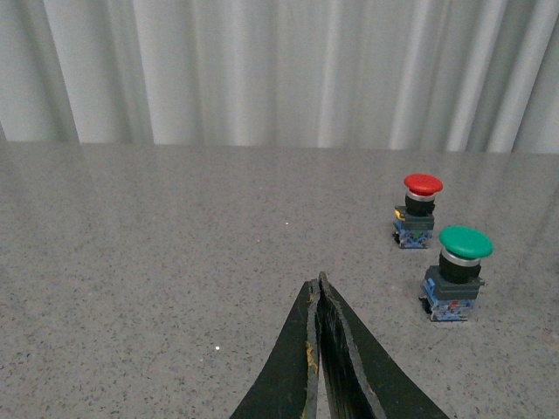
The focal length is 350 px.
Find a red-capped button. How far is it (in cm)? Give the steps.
Location: (425, 185)
Edge pixels: (405, 185), (442, 185)
Apparent size = 442 - 405 = 37 px
Physical size: about 3.6 cm
Distance from the camera = focal length * physical size / apparent size = 350 * 3.6 / 37 = 34.1 cm
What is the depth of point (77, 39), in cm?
61.3
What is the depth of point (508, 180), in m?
0.56
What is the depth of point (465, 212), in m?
0.46
